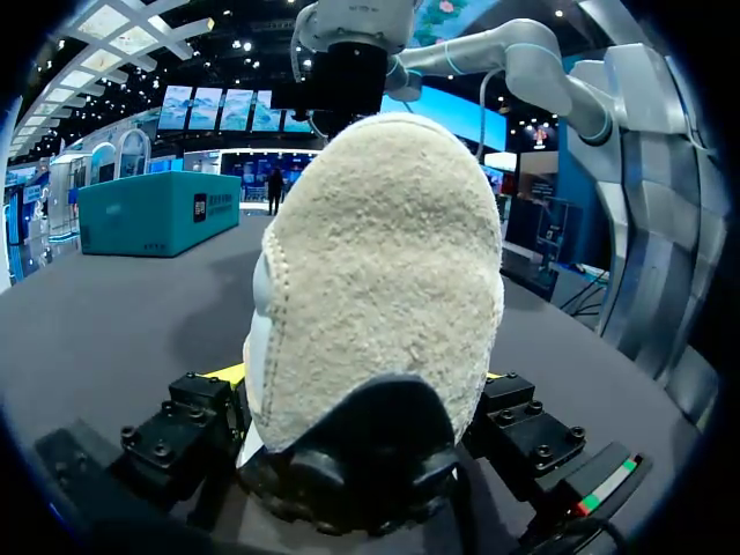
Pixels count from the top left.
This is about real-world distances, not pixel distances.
Between point (x=273, y=130) and point (x=493, y=133), what's the distance? -> 4.389 m
i need the depth for point (x=550, y=322) -> 0.246 m
Measure the straight-line distance from point (x=404, y=184) to point (x=401, y=377). -> 0.042 m
Now find how far point (x=550, y=322) is from point (x=405, y=310). -> 0.311 m
Work out how far point (x=214, y=169) is from the camera's viewpoint. -> 4.405 m
Which is at a greater distance from the camera, point (x=493, y=133) or point (x=404, y=184)? -> Point (x=493, y=133)
